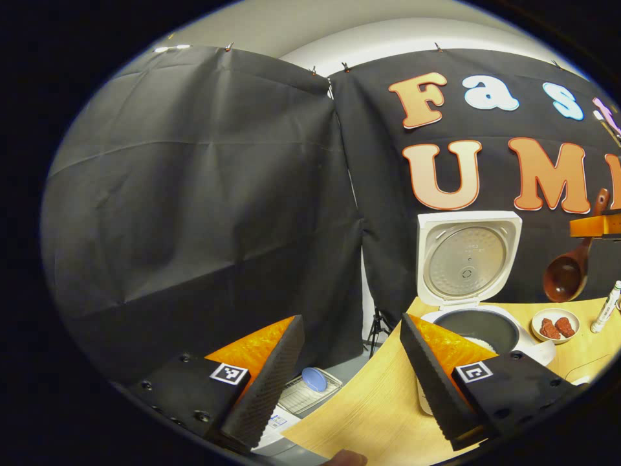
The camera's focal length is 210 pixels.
What is the depth value of the surface at (477, 108)?
=> 46.8 cm
nearer the camera? the surface at (412, 202) or the surface at (173, 265)
=> the surface at (173, 265)
Give the depth of the surface at (361, 189) relative to the camera.
=> 97.7 cm
Say the depth of the surface at (471, 100).
=> 47.2 cm
what depth is the surface at (342, 126) at
=> 95.6 cm
